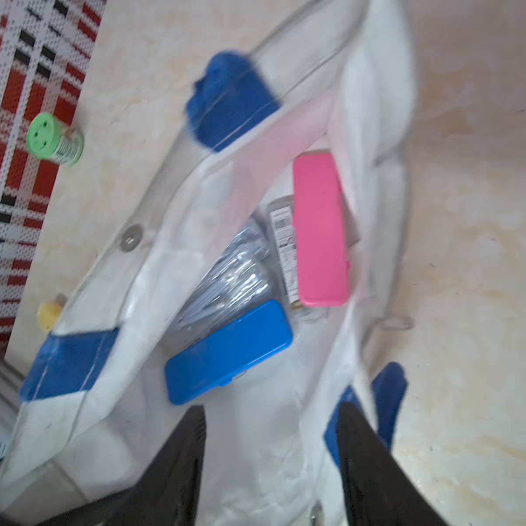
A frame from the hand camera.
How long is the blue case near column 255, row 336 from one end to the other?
152 mm
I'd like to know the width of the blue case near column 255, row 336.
49 mm
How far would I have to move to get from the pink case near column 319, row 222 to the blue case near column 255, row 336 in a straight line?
129 mm
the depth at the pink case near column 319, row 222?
306 mm
